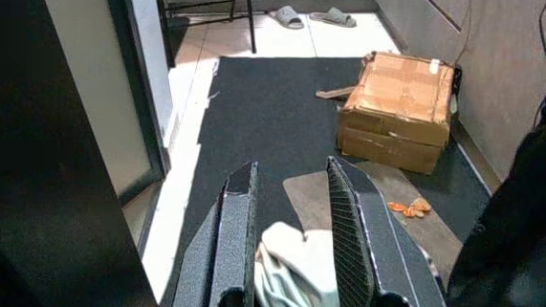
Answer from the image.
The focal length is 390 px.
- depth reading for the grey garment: 361 mm
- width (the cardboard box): 277 mm
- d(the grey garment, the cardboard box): 846 mm
